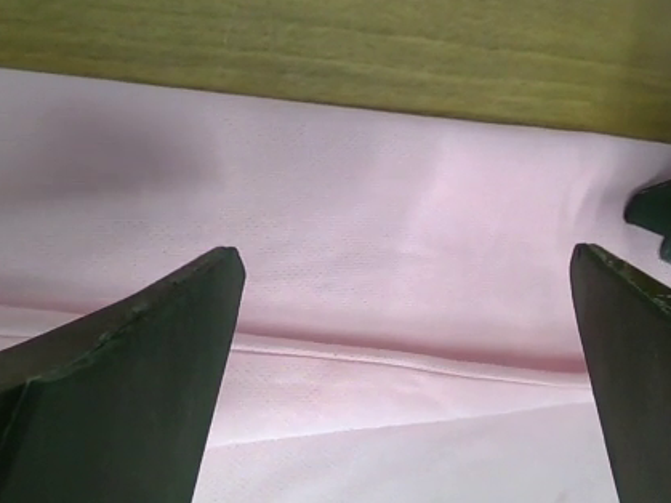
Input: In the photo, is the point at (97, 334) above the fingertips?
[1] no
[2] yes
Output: 1
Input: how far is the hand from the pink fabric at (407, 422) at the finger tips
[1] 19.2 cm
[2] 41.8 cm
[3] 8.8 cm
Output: 3
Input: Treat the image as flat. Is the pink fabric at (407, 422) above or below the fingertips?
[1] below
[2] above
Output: 1
